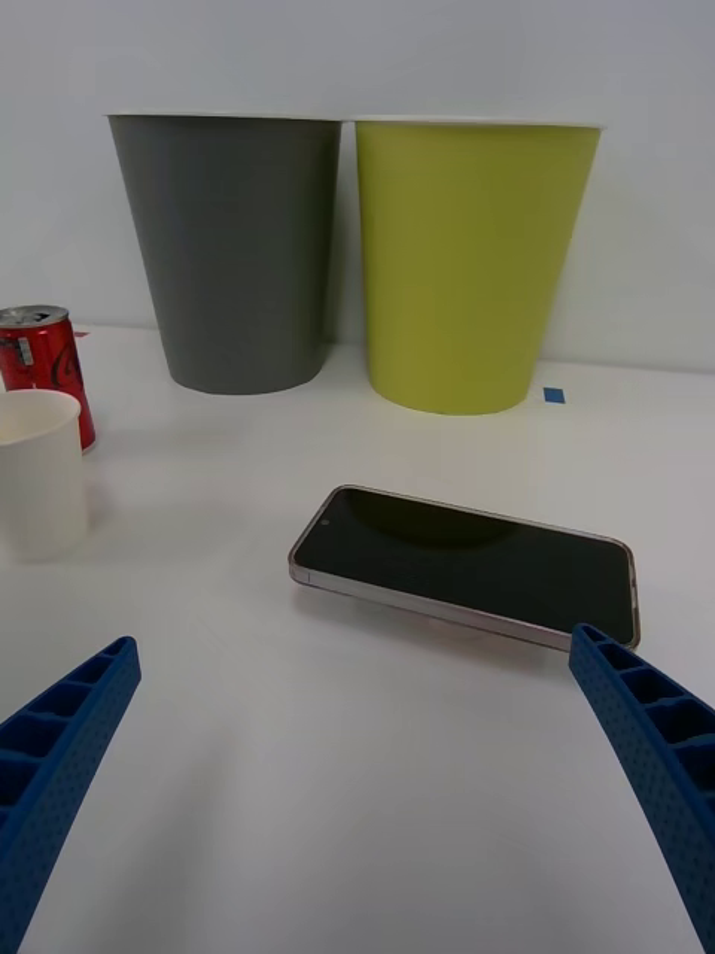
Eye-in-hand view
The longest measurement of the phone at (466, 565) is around 16.4 centimetres.
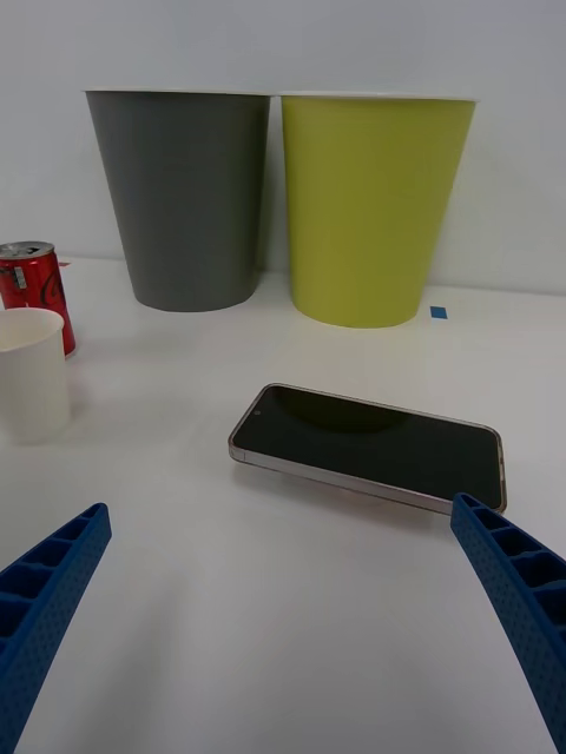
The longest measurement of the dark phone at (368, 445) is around 16.3 centimetres.
